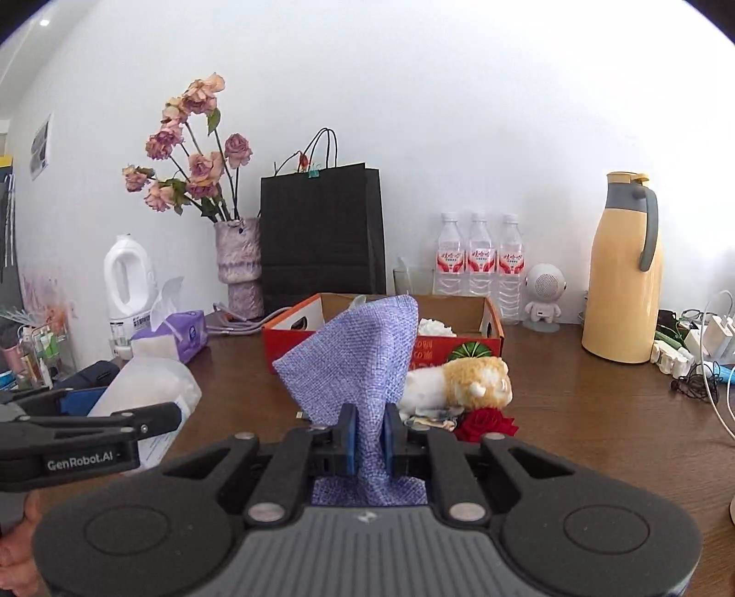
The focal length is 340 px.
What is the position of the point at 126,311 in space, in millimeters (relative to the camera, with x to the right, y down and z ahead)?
(-450, -36, 518)

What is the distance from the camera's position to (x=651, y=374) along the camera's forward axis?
1.322ft

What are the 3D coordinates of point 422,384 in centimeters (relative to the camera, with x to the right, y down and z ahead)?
(5.5, 5.5, 34.8)

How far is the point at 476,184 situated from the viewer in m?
0.639

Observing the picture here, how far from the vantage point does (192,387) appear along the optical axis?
21.4 cm

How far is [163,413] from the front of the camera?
0.169 m

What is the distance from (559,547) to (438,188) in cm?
71.6

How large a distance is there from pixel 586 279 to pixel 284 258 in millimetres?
657

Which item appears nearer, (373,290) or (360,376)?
(360,376)

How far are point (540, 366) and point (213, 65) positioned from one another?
110.9 centimetres

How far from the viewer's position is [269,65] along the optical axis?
657mm

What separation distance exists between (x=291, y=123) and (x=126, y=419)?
2.572 ft

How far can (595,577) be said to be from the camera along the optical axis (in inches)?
1.31

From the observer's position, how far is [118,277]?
1.677 feet

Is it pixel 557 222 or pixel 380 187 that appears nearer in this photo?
pixel 557 222

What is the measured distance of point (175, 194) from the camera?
0.638m

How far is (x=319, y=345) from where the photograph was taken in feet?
0.600

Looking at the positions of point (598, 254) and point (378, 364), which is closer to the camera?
point (378, 364)

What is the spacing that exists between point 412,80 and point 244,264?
56.3 cm

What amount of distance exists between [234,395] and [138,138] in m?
1.045

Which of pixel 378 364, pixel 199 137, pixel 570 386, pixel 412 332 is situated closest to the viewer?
pixel 378 364

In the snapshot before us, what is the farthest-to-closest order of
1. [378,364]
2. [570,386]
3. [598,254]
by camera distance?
1. [598,254]
2. [570,386]
3. [378,364]

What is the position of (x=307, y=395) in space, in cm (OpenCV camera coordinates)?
(-3.1, 3.3, 17.1)
